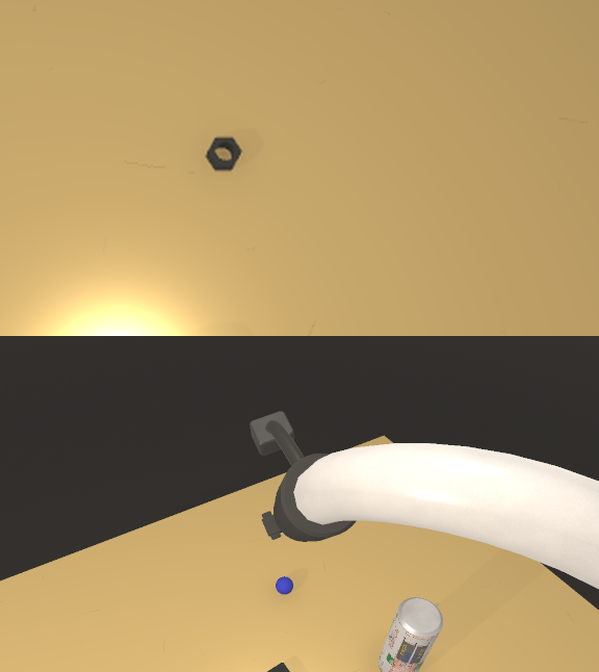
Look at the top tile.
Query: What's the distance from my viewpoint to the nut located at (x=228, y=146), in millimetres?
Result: Roughly 316 mm.
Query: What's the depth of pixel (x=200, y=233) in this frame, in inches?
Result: Roughly 11.8 in from the viewpoint.
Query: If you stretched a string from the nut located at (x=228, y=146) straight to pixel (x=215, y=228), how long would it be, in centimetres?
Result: I get 4.6 cm.
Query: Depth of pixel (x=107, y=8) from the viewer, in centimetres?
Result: Roughly 32.8 cm.
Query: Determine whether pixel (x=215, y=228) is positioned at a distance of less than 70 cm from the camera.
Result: Yes
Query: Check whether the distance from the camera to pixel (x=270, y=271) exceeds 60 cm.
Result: No
